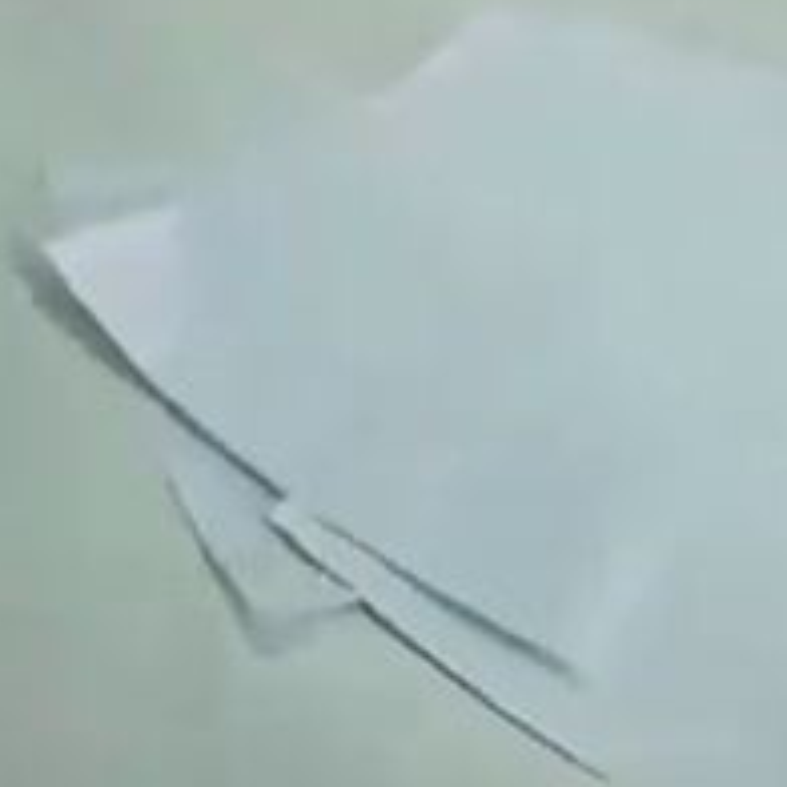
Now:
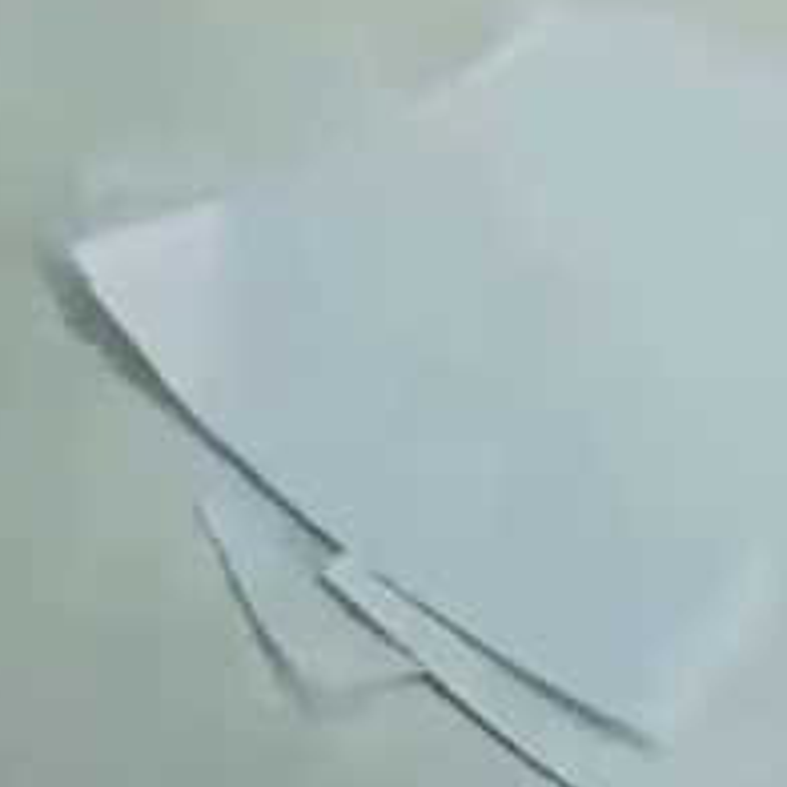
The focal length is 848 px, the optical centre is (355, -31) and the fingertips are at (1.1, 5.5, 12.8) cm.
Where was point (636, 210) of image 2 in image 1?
[564, 202]
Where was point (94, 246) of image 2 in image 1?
[65, 243]
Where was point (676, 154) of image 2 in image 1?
[602, 151]
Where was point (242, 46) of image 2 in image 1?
[196, 62]
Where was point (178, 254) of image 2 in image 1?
[145, 249]
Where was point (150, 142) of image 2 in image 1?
[115, 150]
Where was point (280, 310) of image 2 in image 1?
[235, 295]
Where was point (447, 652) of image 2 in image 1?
[376, 580]
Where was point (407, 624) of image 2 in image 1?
[343, 558]
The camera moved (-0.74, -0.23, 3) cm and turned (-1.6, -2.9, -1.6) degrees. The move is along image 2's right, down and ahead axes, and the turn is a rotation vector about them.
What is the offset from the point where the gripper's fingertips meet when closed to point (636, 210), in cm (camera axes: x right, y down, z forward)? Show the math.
Same point in image 1: (564, 202)
Lens distortion: too large to triangulate
Depth by eye ≈ 30.2 cm
Right of the camera ≈ 10.7 cm
Down from the camera ≈ 9.2 cm
Offset = (right, down, depth) - fingertips = (10.7, 9.2, 30.2) - (1.1, 5.5, 12.8) = (9.6, 3.7, 17.4) cm
Would the fingertips close on that exact spot? no
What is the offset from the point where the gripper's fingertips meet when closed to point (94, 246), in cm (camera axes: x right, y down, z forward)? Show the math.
Same point in image 1: (65, 243)
Lens distortion: noticeable, but triangulation still works here
Without the rotation = (65, 243) rotated by (1.6, 2.9, 1.6) degrees = (107, 206)
Parallax in y = 206 - 246 = -40 px
Pixels from centre = 206 - (-31) = 237 px
Depth = (focal length * move down - pixels from centre * move ahead) / parallax = (848 * (-0.23) - 237 * 3) / (-40) = (-195.04 - 711) / (-40) = -906.04 / (-40) = 22.7 cm
Right of the camera ≈ -7.5 cm
Down from the camera ≈ 8.0 cm
Offset = (right, down, depth) - fingertips = (-7.5, 8.0, 22.7) - (1.1, 5.5, 12.8) = (-8.6, 2.5, 9.9) cm
Would the fingertips close on that exact spot? no
